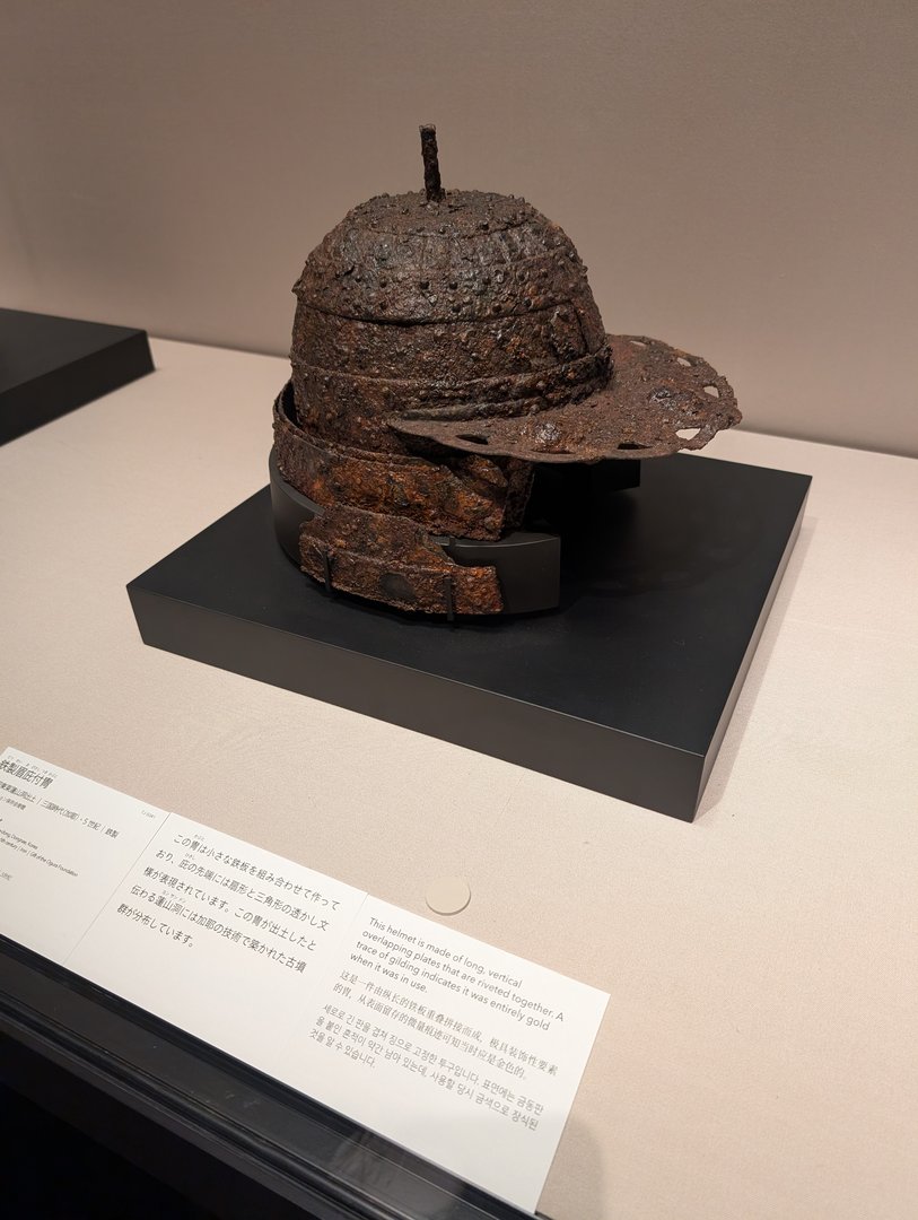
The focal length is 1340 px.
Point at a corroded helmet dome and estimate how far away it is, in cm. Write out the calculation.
Pixel: (457, 388)
Edge pixels: (300, 534), (585, 278)
Span in the image = √((585 - 300)² + (534 - 278)²) = 383 px
Actual span ≈ 24.3 cm
Distance from the camera = focal length · actual span / span in the image = 1340 · 24.3 / 383 = 85.0 cm
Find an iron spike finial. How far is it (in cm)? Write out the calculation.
Pixel: (430, 164)
Edge pixels: (427, 123), (435, 202)
Span in the image = √((435 - 427)² + (202 - 123)²) = 79 px
Actual span ≈ 5.1 cm
Distance from the camera = focal length · actual span / span in the image = 1340 · 5.1 / 79 = 86.5 cm
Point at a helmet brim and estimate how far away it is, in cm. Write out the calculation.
Pixel: (602, 417)
Edge pixels: (400, 435), (732, 391)
Span in the image = √((732 - 400)² + (435 - 391)²) = 335 px
Actual span ≈ 21.0 cm
Distance from the camera = focal length · actual span / span in the image = 1340 · 21.0 / 335 = 84.0 cm
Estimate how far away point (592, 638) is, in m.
0.884
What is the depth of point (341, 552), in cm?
88.9
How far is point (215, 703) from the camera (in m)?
0.943
